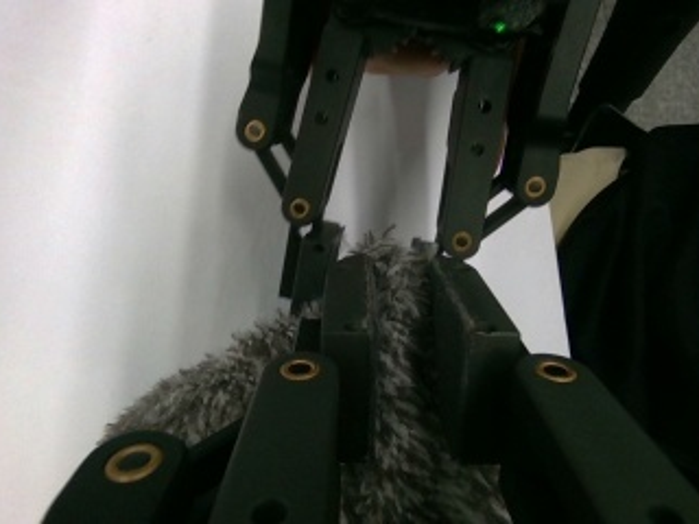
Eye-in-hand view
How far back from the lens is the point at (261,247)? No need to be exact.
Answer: 7 inches
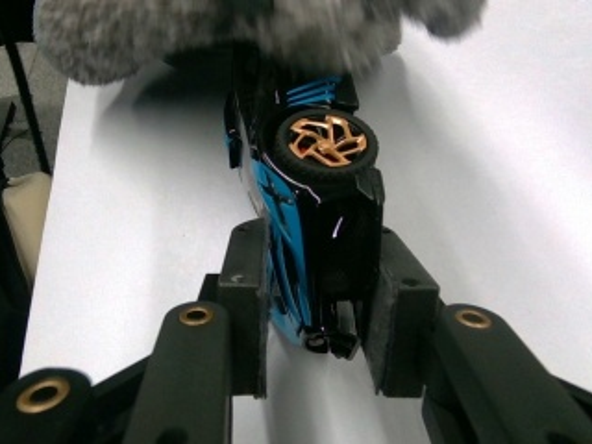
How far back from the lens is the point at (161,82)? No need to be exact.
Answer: 8 inches
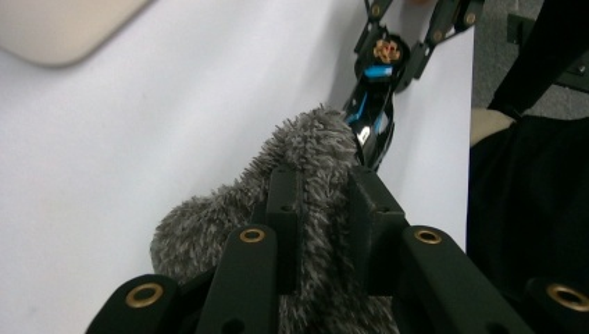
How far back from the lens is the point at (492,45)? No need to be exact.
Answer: 47 inches
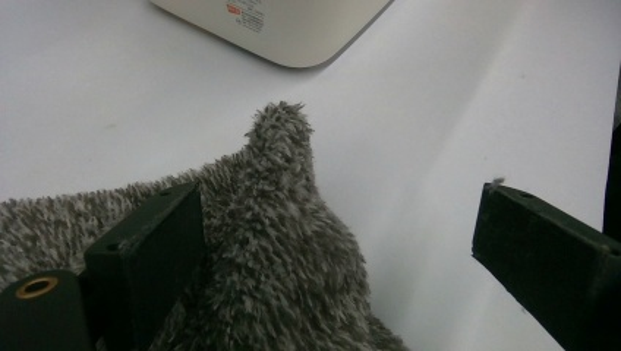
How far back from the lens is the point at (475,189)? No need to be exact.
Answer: 7 inches
